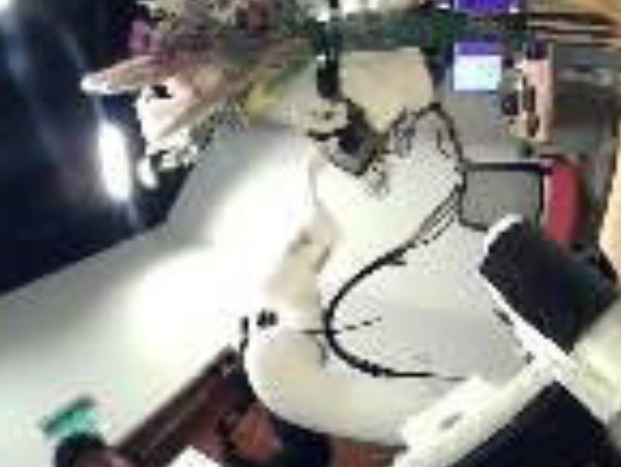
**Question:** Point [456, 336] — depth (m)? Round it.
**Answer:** Close to 1.8 metres.

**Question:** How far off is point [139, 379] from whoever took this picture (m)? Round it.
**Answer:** Depth: 1.6 metres.

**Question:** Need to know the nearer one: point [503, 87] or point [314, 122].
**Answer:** I'd say point [314, 122].

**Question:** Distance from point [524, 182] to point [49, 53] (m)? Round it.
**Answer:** Straight line: 3.7 metres.

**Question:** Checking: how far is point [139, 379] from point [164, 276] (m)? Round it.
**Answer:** That's roughly 1.0 metres.

